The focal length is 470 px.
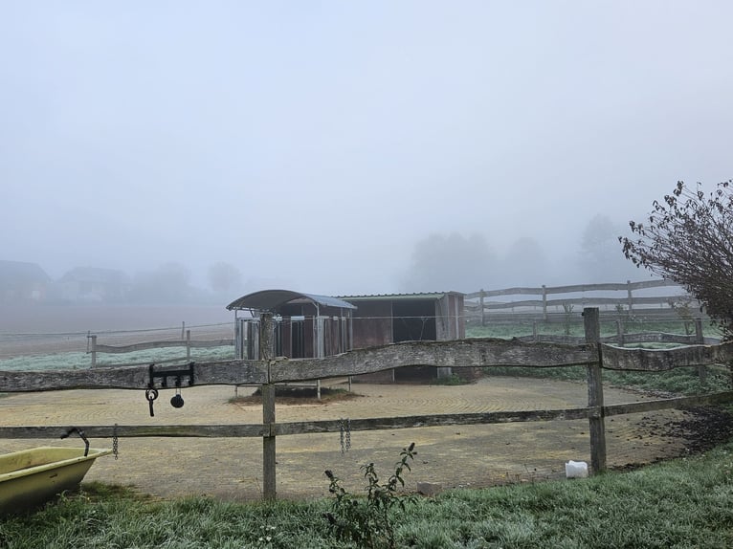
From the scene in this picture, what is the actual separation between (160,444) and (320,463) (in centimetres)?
278

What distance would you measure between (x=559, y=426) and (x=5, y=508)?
24.6ft

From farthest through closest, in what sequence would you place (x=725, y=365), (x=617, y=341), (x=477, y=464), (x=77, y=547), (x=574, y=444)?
(x=617, y=341) → (x=725, y=365) → (x=574, y=444) → (x=477, y=464) → (x=77, y=547)

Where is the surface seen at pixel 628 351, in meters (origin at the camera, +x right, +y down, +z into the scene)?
(2.68, 0.79, 4.79)

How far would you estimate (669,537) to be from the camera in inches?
110

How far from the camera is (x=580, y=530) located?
9.48ft

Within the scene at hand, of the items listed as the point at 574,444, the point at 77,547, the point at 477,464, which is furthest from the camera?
the point at 574,444

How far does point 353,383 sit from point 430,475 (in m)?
11.4

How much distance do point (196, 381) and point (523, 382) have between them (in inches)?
506

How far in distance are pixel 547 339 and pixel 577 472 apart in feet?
35.2

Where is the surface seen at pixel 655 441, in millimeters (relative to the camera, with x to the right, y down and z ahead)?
(3886, 2241, 6289)

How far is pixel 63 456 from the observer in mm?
3986

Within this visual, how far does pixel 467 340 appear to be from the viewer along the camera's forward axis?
14.1ft

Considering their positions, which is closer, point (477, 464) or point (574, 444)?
point (477, 464)

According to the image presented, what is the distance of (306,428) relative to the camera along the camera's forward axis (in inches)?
156

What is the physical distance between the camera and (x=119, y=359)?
21.4 metres

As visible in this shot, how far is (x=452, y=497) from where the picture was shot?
12.0ft

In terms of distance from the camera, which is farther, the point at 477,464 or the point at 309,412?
the point at 309,412

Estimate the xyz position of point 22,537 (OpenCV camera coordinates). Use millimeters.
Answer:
(-2064, 1576, 2811)

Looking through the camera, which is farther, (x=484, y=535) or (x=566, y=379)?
(x=566, y=379)

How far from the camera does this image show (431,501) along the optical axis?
3.57 m

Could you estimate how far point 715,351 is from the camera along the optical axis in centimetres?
555

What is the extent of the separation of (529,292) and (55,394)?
1968 centimetres
